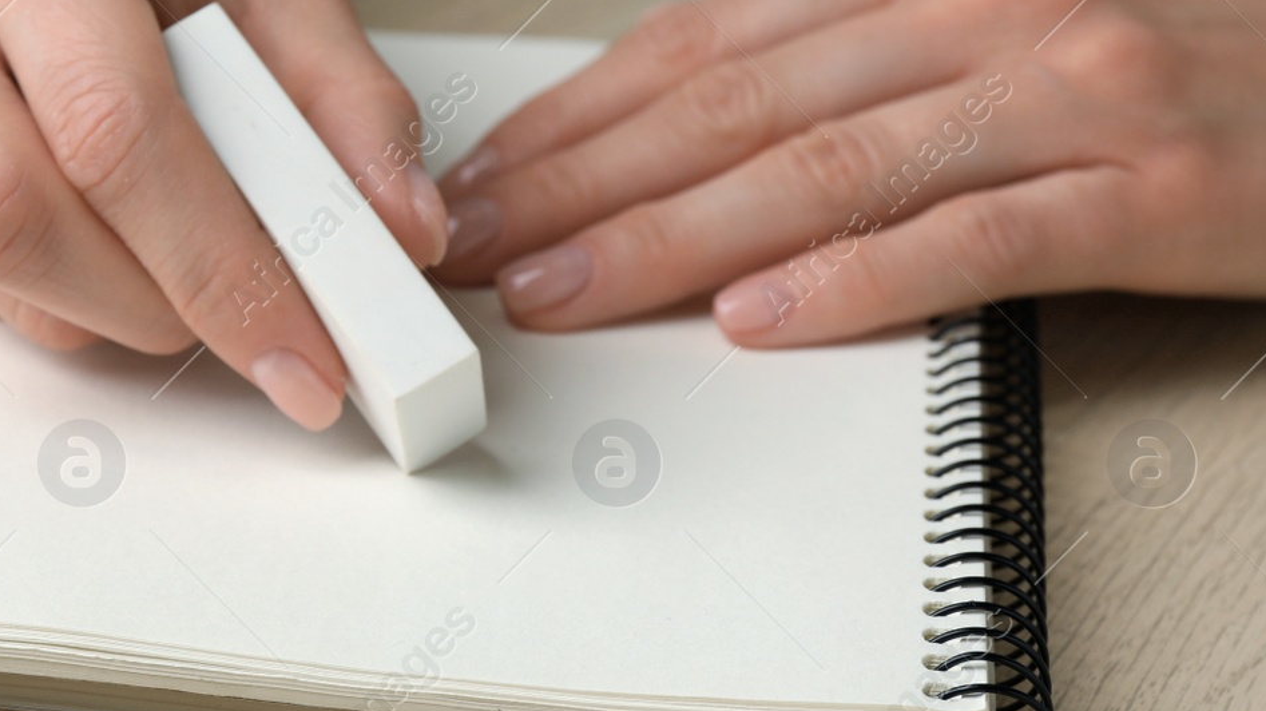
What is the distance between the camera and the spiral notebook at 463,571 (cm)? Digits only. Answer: 27.1
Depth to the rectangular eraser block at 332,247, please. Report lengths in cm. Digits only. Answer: 28.7
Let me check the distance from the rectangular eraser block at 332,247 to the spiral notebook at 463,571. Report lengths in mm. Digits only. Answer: 43
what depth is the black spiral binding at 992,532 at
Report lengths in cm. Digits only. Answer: 27.6
